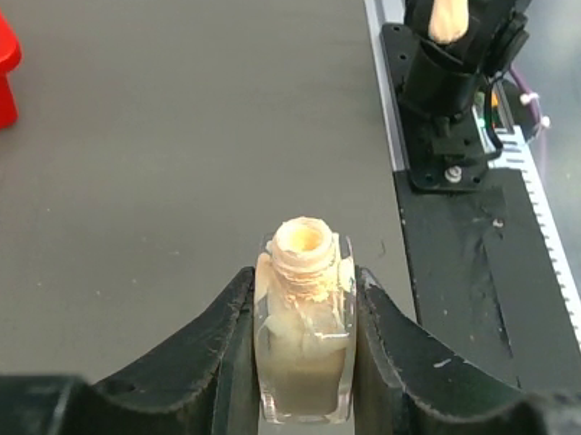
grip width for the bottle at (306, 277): 2.0 cm
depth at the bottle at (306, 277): 10.9 cm
